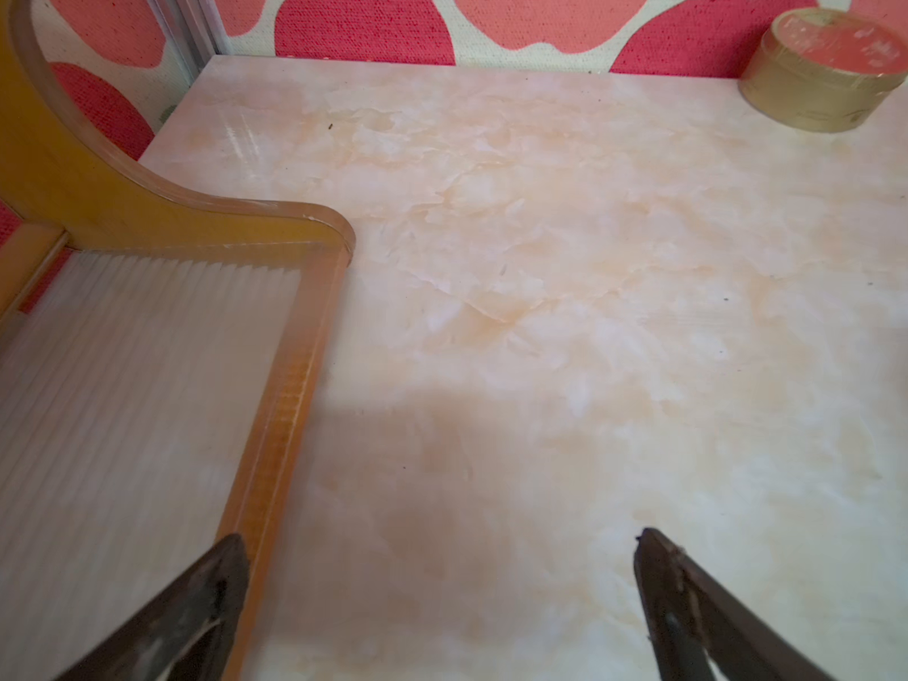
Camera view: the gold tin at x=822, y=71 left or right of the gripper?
right
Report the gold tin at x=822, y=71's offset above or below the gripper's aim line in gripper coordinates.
0.121 meters up
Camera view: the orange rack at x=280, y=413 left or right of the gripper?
left
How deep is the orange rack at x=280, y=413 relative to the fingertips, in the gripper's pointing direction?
0.065 meters
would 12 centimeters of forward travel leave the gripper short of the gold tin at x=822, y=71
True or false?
true
